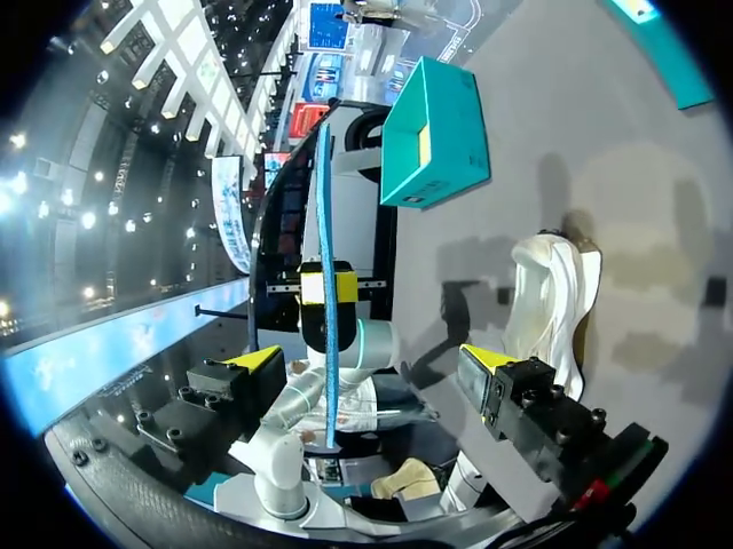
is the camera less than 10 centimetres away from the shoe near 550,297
No
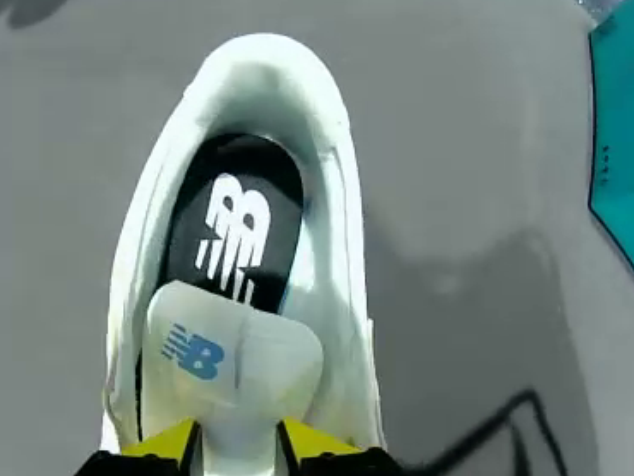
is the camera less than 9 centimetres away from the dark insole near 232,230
No
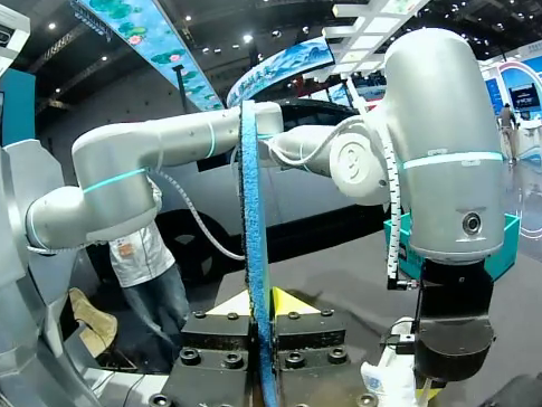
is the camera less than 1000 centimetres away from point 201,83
Yes
